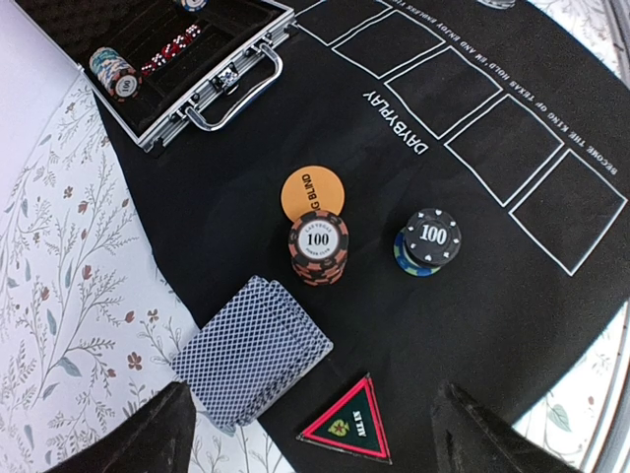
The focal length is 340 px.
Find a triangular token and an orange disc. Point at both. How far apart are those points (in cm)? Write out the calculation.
Triangular token: pixel (350, 429), depth ≈ 20.5 cm
Orange disc: pixel (313, 187), depth ≈ 25.6 cm
Offset across the image ≈ 17.2 cm
Depth offset = 25.6 - 20.5 = 5.1 cm
Total distance = sqrt(offset across the image^2 + depth offset^2) = sqrt(17.2^2 + 5.1^2) = 17.9 cm
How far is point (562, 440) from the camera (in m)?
0.174
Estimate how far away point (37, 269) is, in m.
0.293
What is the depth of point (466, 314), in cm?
21.6
